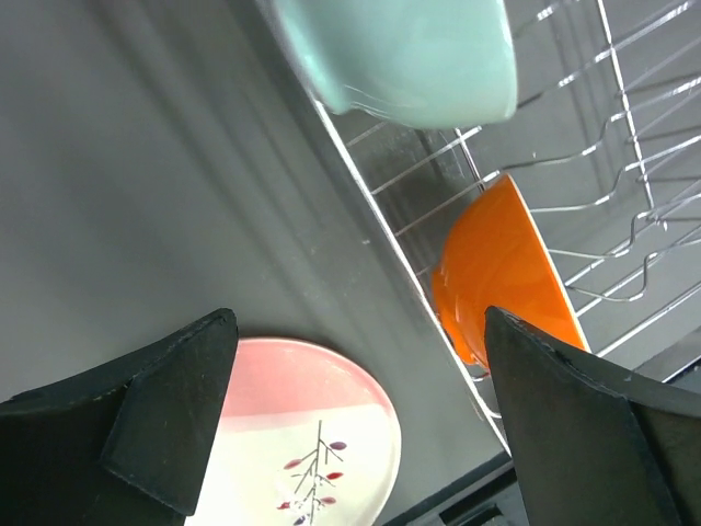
<question>With pixel (623, 481) as zero, what's the depth of pixel (490, 88)? Use centimeters. Digits only.</question>
<answer>6.5</answer>
<question>With pixel (88, 427) as zero, what's the depth of pixel (263, 401)? Use centimeters. Digits only.</question>
<answer>20.8</answer>
<question>With pixel (530, 284) as zero, what's the depth of pixel (349, 230)? Use centimeters. Digits only.</question>
<answer>10.0</answer>
<question>How far away does pixel (609, 111) sit from the point where this was shot? Use centimeters. Digits only.</question>
<answer>29.1</answer>
<question>Find the distance between pixel (88, 427) and pixel (623, 481). Use centimeters. Digits only.</question>
<answer>8.9</answer>
